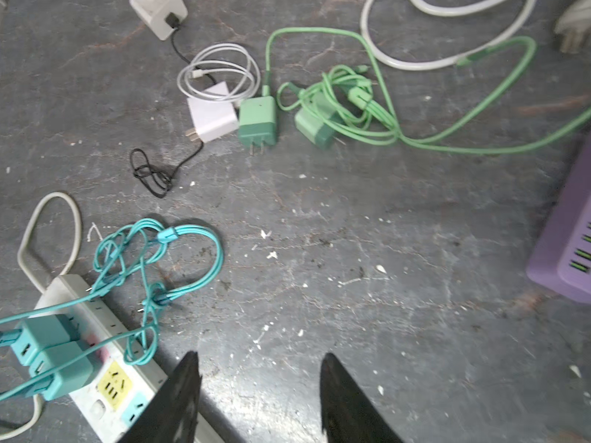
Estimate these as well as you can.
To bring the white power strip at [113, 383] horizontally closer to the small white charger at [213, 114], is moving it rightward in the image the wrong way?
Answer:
no
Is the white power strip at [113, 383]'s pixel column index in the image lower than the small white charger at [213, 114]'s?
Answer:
yes
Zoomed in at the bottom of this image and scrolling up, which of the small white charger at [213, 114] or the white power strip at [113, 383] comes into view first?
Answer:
the white power strip
